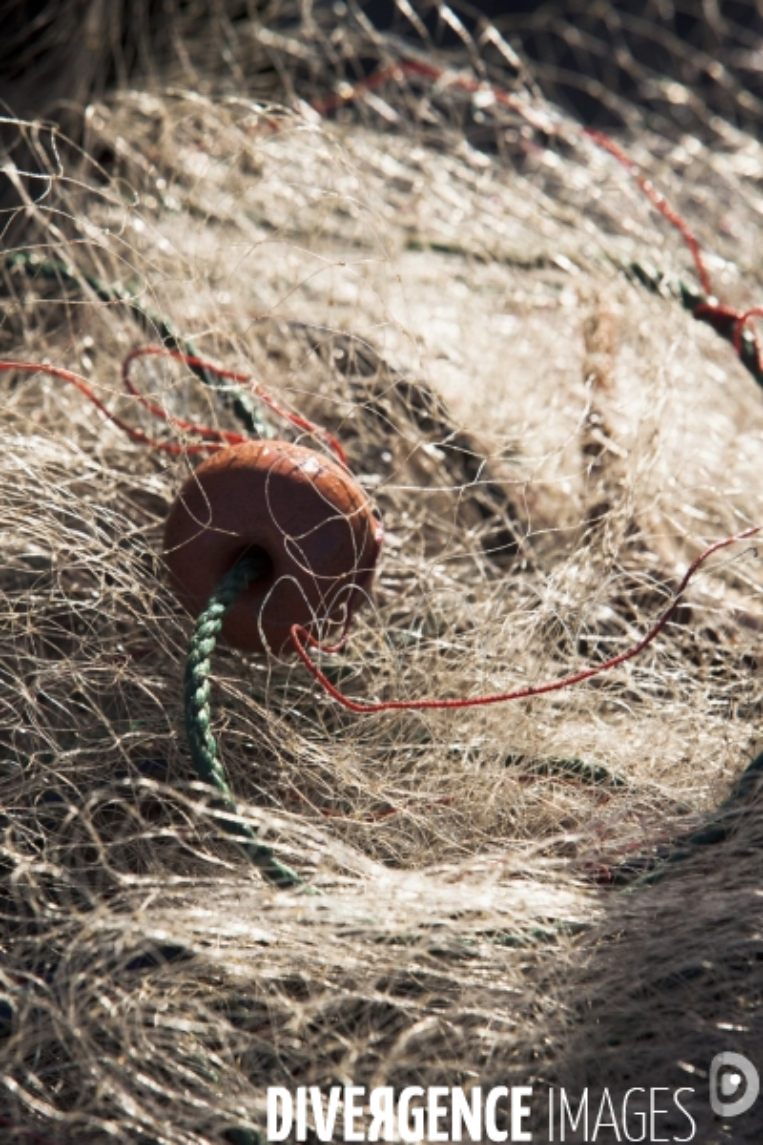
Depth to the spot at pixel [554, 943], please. 68.7 centimetres
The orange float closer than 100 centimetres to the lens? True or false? true
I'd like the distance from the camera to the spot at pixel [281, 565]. 74.0 centimetres
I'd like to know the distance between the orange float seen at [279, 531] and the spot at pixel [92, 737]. 11.2 centimetres
